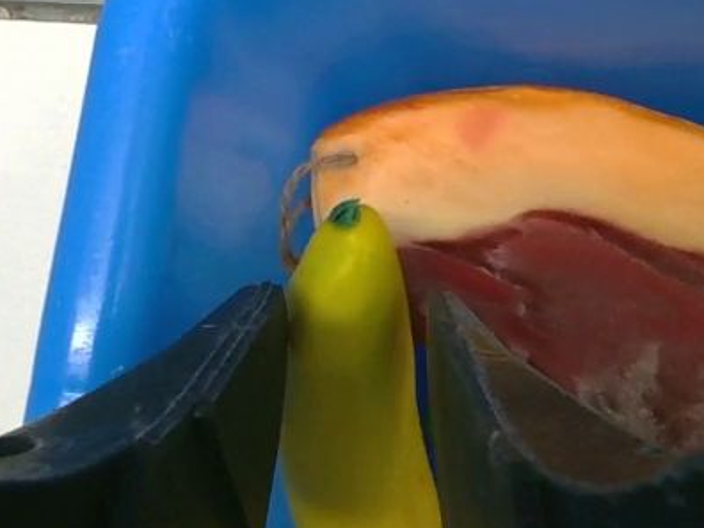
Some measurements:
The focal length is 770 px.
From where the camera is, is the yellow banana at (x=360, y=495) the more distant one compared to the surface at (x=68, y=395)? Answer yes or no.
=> yes
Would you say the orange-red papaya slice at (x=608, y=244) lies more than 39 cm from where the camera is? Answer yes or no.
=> no
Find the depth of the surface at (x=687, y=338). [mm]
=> 154 mm
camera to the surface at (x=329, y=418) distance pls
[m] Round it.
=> 0.14 m
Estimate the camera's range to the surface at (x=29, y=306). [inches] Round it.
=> 10 in
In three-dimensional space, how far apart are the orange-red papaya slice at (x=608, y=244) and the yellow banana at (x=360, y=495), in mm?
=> 72 mm
